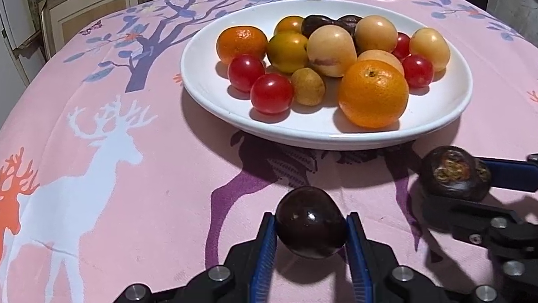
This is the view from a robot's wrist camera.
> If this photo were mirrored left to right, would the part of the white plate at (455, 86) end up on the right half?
no
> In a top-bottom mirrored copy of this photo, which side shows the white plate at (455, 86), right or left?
right
